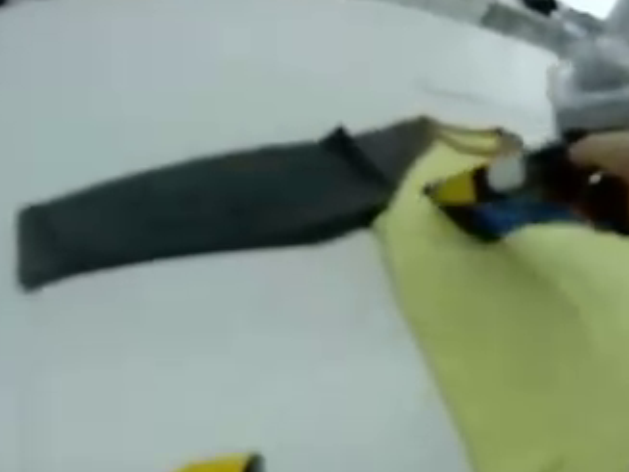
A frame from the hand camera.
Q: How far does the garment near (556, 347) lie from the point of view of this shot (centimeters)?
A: The depth is 26.9 centimeters.
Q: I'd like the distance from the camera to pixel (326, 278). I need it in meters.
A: 0.290 meters, roughly.
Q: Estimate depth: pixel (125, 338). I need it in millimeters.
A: Approximately 232 millimeters.
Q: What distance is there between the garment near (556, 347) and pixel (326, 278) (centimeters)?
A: Best guess: 18.8 centimeters.
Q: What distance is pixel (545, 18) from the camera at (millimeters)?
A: Looks like 2283 millimeters.
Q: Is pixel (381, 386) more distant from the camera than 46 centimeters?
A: No
